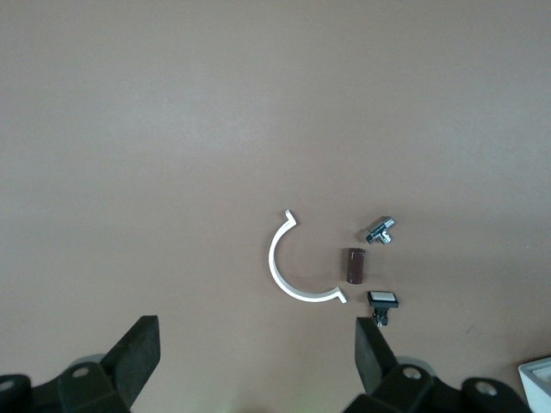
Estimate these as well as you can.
What distance is the spot at pixel (396,106) from the camera at, in inches? 22.8 inches
Between the spot at pixel (498,62) and the spot at pixel (504,334), how far is it, in inches? 19.3 inches
Say the depth of the spot at pixel (8,179). Answer in inches. 25.7 inches
Measure the straight-line distance from the spot at pixel (186,281) to the spot at pixel (396,106). Answer in inches. 20.1 inches
